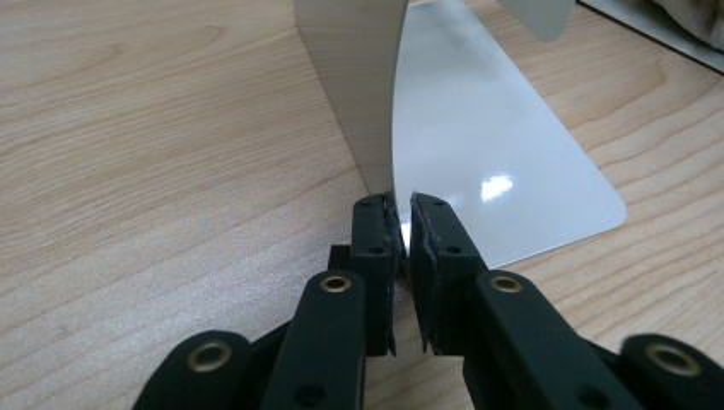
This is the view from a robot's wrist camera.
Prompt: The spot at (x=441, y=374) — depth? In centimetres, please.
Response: 9.7

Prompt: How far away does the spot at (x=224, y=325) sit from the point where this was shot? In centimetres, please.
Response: 10.0

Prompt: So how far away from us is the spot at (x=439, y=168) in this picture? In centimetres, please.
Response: 13.3

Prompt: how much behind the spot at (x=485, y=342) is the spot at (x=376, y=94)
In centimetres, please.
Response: 2.5

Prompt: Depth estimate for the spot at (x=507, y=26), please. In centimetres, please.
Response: 18.3

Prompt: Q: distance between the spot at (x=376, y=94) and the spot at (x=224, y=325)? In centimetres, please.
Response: 7.2

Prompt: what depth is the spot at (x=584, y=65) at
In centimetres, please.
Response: 17.1

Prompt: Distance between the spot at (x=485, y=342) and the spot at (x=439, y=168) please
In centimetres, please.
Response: 7.7

